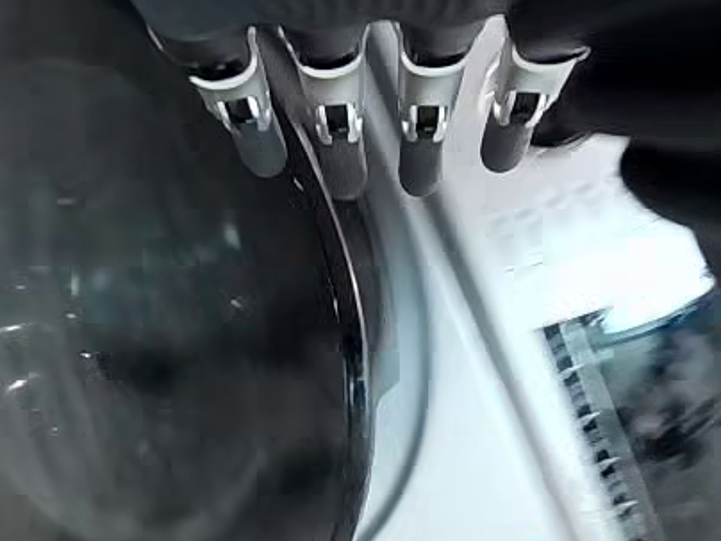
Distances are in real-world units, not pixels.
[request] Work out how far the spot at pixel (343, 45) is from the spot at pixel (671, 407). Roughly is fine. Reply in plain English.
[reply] They're about 0.22 m apart.
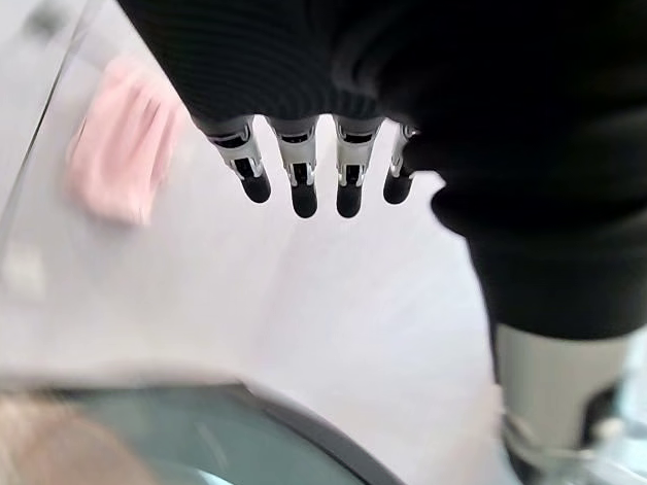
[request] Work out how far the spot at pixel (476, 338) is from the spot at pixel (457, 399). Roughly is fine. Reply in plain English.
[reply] They're about 0.14 m apart.
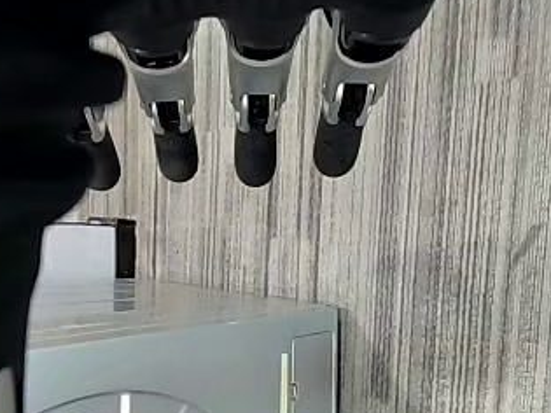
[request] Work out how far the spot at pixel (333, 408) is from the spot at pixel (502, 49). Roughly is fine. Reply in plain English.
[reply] They're about 0.47 m apart.
